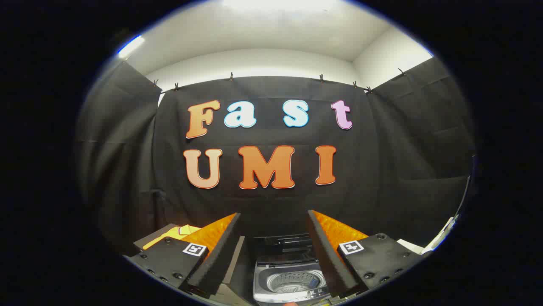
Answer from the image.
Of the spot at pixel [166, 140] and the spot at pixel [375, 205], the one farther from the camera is the spot at pixel [375, 205].
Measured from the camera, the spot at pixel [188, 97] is 88.3 cm away.
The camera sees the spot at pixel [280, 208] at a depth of 88.4 cm.
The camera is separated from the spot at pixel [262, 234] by 84.1 cm.
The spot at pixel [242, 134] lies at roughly 90.4 cm from the camera.
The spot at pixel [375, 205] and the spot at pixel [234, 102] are 162.2 cm apart.
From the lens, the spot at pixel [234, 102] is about 93.4 cm away.
